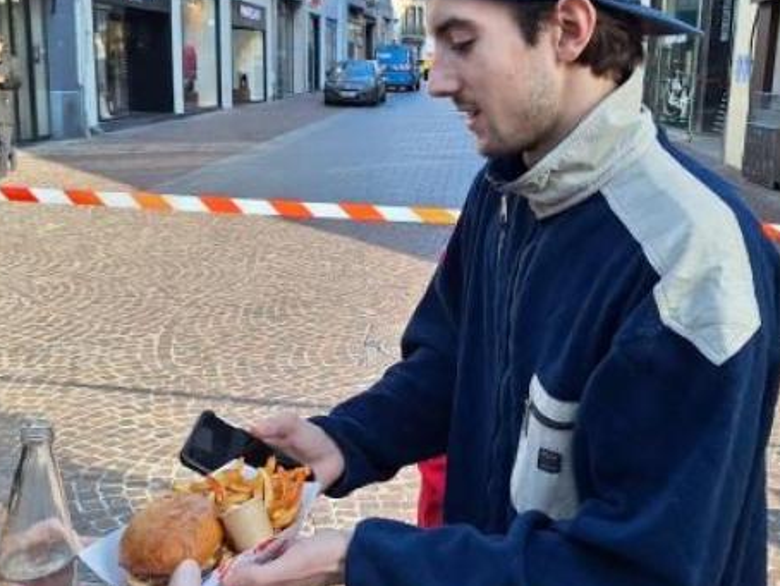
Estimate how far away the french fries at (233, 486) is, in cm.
163.8
